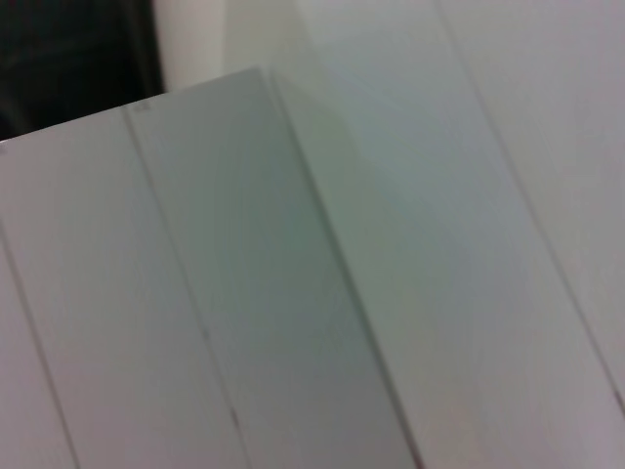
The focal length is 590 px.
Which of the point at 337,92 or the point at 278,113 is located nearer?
the point at 337,92

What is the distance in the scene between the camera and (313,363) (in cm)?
150.3

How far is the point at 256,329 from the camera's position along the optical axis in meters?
1.525

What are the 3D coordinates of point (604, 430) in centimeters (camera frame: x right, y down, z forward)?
(31.8, 21.6, 66.6)

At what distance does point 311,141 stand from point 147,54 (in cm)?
323.4

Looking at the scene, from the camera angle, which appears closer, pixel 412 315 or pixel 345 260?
pixel 412 315

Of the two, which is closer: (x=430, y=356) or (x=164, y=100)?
(x=430, y=356)

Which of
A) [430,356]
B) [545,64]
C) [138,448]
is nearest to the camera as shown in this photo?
[545,64]

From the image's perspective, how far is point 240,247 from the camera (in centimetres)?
157.6

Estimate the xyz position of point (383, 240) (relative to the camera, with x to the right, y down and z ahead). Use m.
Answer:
(0.125, 0.008, 1.144)

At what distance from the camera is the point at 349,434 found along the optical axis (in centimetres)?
145.8

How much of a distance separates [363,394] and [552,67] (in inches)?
42.40

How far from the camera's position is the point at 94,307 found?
59.86 inches

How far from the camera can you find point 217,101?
1.636m

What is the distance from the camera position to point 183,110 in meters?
1.627

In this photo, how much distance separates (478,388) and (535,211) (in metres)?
0.386

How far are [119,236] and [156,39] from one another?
2.484 metres

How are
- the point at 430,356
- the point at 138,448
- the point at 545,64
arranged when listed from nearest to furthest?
1. the point at 545,64
2. the point at 430,356
3. the point at 138,448

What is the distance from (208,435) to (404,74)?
39.88 inches

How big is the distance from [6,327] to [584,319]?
53.93 inches

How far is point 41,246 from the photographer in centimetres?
154.4

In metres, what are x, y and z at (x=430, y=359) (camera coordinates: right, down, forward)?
(0.207, 0.228, 1.105)

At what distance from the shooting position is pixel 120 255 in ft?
5.102
